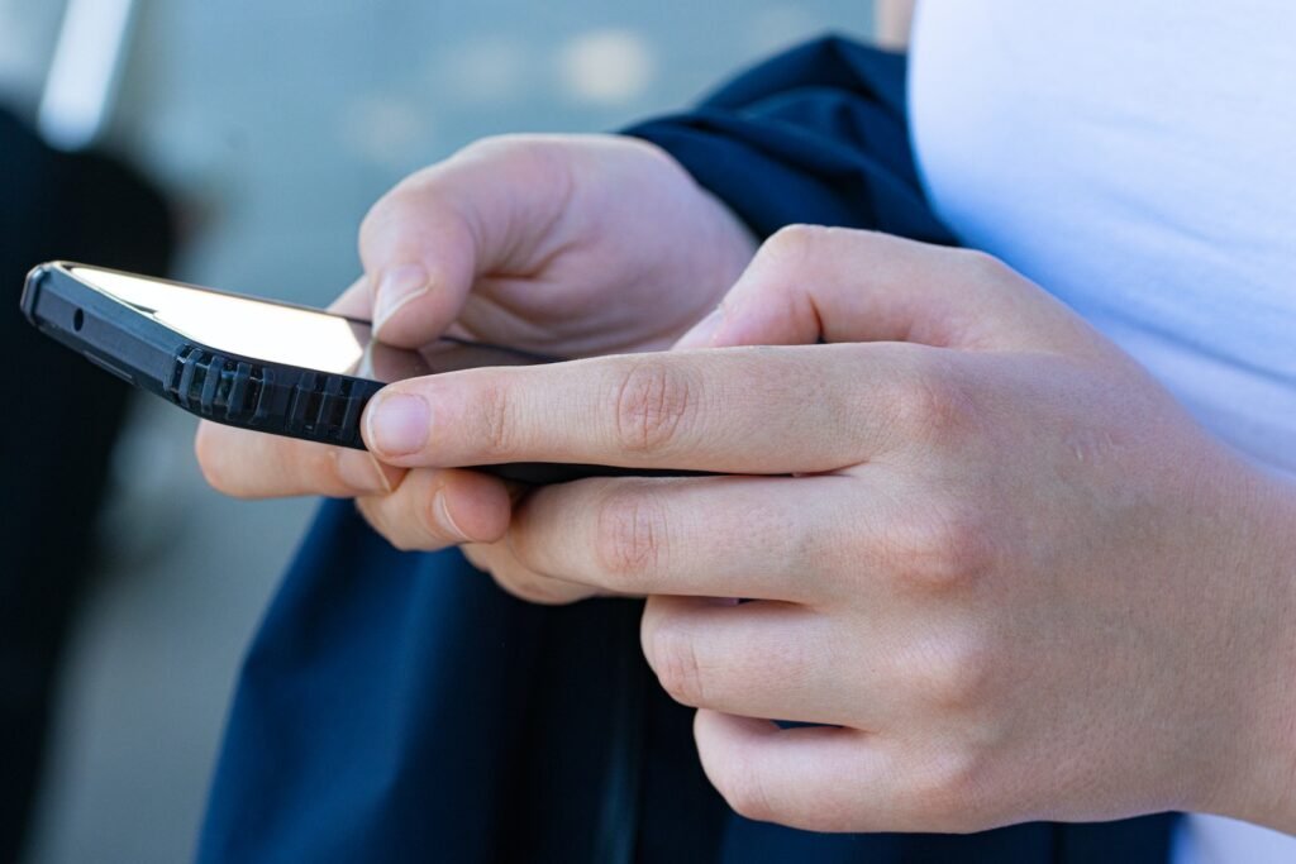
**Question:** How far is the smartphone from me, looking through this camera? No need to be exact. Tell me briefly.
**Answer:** About 291 mm.

